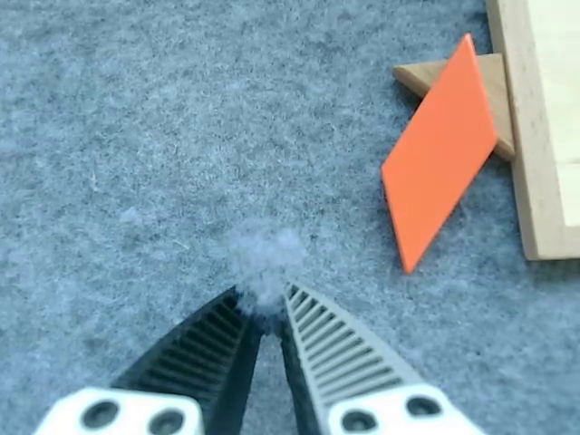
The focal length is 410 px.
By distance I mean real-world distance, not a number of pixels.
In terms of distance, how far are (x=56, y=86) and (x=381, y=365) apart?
0.140m

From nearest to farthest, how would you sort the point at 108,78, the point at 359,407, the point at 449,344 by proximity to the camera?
the point at 359,407 → the point at 449,344 → the point at 108,78

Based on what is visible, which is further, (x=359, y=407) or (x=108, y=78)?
(x=108, y=78)

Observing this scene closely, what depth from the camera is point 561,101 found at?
12.9 cm

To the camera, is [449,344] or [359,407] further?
[449,344]

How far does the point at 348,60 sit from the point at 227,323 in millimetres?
93

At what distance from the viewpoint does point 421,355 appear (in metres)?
0.123

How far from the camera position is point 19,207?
5.47 inches

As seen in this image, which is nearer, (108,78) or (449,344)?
(449,344)

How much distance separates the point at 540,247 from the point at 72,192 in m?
0.147

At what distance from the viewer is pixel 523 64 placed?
0.409 ft

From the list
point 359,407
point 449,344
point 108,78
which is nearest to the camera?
point 359,407

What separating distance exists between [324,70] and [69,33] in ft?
0.303

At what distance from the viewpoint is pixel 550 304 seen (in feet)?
0.402

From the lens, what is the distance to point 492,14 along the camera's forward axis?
13.0 centimetres

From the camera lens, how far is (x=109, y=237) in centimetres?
13.5

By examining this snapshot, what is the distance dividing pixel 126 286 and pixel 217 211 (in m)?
0.038

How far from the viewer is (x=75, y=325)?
13.2 cm

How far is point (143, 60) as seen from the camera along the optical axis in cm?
14.3

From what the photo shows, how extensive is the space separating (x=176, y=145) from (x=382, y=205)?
0.071 m

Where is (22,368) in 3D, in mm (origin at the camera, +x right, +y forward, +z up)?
(-86, 132, -49)

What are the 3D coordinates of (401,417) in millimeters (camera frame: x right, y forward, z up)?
(19, 71, -34)

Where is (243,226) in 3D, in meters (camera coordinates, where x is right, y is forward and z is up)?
(-0.015, 0.132, -0.003)
